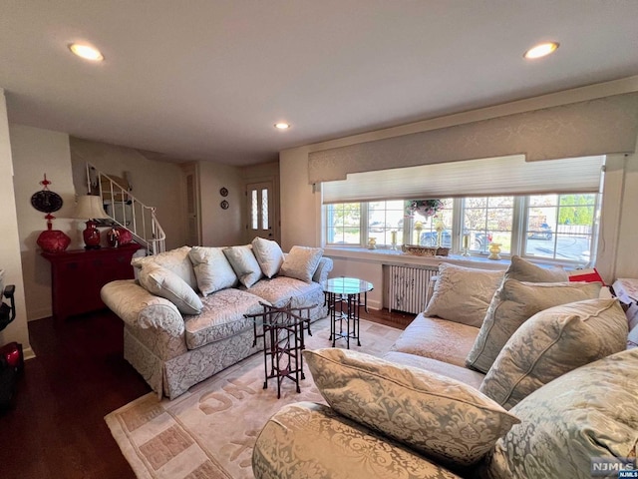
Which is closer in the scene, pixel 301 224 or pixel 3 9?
pixel 3 9

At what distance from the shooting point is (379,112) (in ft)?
9.15

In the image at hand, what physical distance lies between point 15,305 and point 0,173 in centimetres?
118

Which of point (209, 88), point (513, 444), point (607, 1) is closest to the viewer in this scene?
point (513, 444)

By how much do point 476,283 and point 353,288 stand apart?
41.4 inches

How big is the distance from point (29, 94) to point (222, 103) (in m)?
1.64

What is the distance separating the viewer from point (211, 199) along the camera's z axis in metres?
5.35

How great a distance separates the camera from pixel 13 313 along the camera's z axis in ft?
7.18

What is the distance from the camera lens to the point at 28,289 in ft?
10.7

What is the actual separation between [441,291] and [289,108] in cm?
222

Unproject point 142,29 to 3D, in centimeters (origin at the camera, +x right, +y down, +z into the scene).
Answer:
(-102, -121, 152)

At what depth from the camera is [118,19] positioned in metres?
1.44

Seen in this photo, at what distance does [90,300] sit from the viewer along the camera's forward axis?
11.2 ft

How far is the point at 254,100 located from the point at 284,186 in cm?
197

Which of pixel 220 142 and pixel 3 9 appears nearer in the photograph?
pixel 3 9

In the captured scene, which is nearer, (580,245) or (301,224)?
(580,245)

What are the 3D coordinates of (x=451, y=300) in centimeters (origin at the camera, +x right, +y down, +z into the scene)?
(101, 47, 200)

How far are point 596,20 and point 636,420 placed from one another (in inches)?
81.8

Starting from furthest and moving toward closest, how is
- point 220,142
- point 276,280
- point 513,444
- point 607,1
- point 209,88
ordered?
point 220,142 → point 276,280 → point 209,88 → point 607,1 → point 513,444

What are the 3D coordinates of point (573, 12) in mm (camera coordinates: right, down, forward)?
(1359, -1210, 1401)

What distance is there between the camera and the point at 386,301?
362cm

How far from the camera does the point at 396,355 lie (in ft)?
5.09

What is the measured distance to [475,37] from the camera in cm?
160
